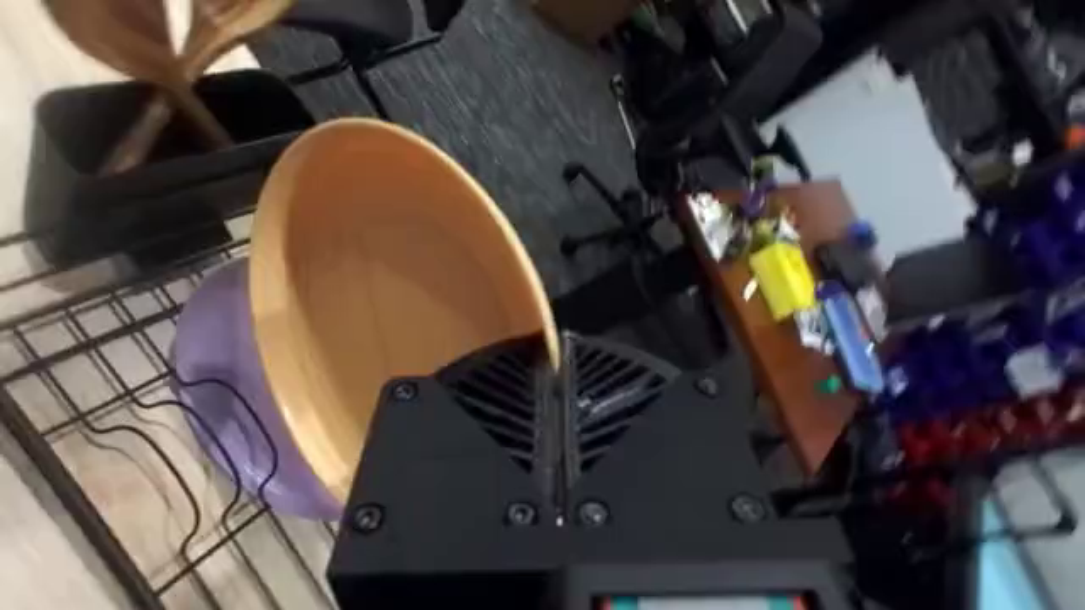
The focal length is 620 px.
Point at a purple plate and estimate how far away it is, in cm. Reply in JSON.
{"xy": [229, 415], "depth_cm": 40.5}
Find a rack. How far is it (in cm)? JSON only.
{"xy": [68, 431], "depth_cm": 36.4}
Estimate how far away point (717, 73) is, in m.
2.965
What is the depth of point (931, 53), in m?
2.926
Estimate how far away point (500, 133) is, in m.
2.497
